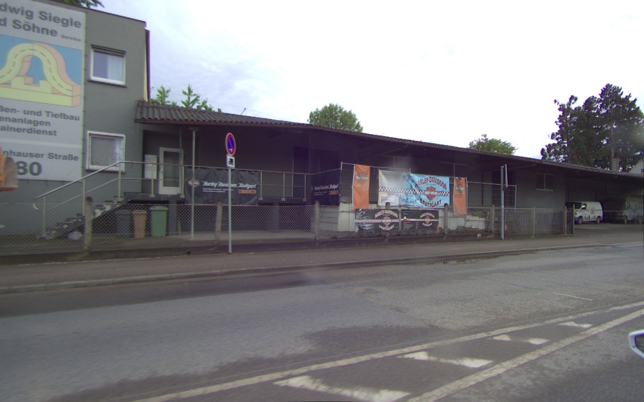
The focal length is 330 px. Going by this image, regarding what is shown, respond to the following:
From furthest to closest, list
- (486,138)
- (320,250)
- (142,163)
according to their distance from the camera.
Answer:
(486,138) → (142,163) → (320,250)

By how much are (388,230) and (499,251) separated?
13.5 ft

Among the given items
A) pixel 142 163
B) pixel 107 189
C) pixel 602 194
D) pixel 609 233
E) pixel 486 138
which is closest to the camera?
pixel 107 189

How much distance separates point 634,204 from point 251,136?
37390 mm

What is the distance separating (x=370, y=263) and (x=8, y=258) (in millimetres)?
8448

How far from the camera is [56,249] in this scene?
8.52m

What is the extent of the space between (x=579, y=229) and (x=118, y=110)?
2603cm

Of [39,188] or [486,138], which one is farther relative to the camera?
[486,138]

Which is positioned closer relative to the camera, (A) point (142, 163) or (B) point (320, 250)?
(B) point (320, 250)

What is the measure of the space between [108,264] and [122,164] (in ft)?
22.1

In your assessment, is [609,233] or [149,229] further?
[609,233]

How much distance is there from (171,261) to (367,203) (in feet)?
25.2

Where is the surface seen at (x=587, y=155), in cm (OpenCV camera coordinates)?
(4423, -776, 5561)

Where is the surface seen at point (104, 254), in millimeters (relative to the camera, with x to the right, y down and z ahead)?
(-5384, 1193, 8082)

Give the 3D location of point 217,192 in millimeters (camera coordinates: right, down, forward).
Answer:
(-4149, -394, 12860)

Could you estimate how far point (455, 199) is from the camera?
15504 mm

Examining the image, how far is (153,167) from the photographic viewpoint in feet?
44.6

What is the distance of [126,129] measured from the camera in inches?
506

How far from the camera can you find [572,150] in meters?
56.4

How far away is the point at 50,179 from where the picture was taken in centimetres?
1172

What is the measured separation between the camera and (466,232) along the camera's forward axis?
14.3 m

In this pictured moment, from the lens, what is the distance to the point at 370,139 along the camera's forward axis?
16.5 metres

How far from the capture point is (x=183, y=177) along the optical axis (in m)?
14.3
